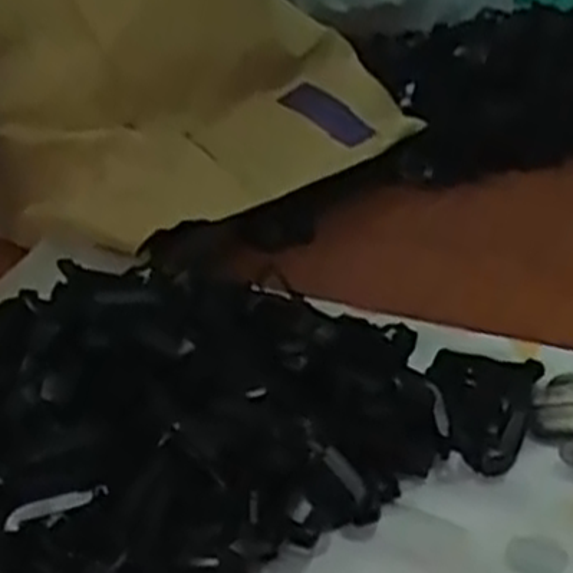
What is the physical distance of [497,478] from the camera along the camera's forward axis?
0.575 m

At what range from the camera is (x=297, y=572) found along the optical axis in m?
0.512

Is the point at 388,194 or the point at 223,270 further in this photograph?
the point at 388,194

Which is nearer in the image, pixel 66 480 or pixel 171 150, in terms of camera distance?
pixel 66 480

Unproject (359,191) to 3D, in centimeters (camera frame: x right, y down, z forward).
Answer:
(6.5, -8.3, 90.3)

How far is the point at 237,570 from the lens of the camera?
0.504 metres

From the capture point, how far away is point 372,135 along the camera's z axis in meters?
0.993

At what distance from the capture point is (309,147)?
37.88 inches

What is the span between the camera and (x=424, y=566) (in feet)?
1.671

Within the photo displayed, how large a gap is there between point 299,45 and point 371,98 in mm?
88

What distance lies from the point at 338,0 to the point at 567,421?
109.3 centimetres

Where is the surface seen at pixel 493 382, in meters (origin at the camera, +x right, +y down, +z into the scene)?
(0.136, 0.063, 0.662)

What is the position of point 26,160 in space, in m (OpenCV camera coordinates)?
(-0.205, -0.099, 0.820)

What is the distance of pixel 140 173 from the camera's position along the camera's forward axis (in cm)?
82.7

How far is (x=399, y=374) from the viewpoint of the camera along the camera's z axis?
2.084 feet

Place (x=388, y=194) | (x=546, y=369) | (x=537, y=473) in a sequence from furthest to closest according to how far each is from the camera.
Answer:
(x=388, y=194) > (x=546, y=369) > (x=537, y=473)

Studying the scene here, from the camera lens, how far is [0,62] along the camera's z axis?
0.843 metres

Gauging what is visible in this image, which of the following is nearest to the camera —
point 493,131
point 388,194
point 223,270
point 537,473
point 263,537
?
point 263,537

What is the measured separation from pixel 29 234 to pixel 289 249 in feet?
0.709

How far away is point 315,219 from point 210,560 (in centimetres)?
41.2

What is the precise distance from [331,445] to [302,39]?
547mm

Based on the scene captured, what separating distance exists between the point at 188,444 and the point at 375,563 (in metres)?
0.115

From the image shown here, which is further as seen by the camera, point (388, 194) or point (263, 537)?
point (388, 194)
